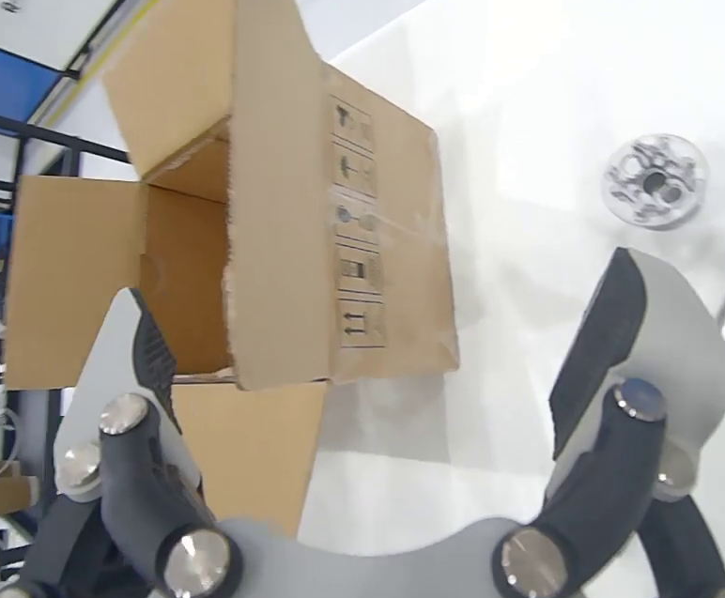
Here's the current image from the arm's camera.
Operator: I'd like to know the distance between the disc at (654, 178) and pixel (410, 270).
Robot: 0.191 metres
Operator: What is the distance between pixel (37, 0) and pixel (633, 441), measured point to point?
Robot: 3.791 metres
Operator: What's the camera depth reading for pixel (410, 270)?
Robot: 0.378 metres
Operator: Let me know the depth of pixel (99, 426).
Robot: 0.084 metres
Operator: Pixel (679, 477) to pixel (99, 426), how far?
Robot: 0.098 metres
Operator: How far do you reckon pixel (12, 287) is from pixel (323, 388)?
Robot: 0.365 metres
